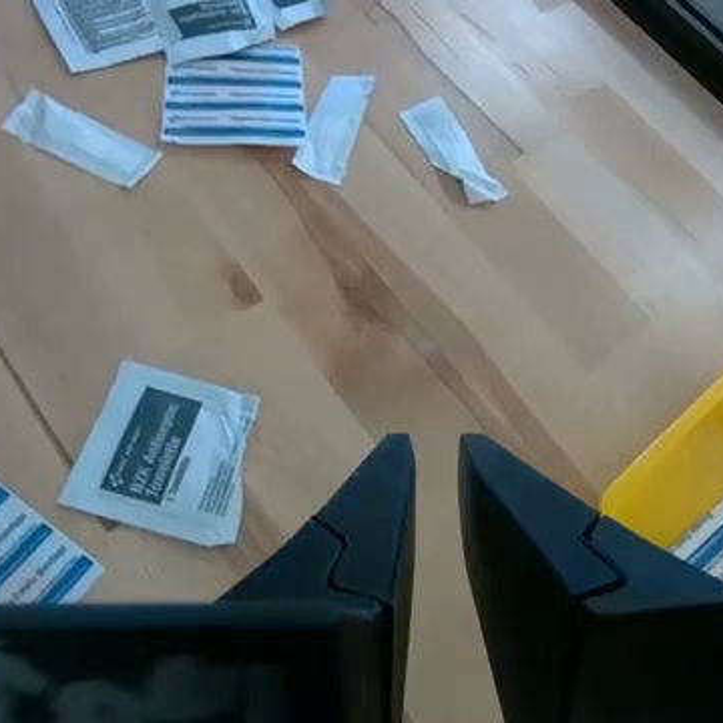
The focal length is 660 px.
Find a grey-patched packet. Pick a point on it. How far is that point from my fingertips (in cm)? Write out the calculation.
Where the fingertips would meet: at (453, 470), depth ≈ 10.9 cm
Grey-patched packet: at (211, 29), depth ≈ 29.7 cm
Forward = object depth - fingertip depth = 29.7 - 10.9 = 18.8 cm
Right of the fingertips ≈ -9.2 cm
Down from the fingertips ≈ -16.9 cm
Distance = sqrt(forward^2 + right^2 + down^2) = sqrt(18.8^2 + (-9.2)^2 + (-16.9)^2) = 26.9 cm
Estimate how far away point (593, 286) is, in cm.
27.8
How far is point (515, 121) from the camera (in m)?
0.312
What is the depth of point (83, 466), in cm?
20.7
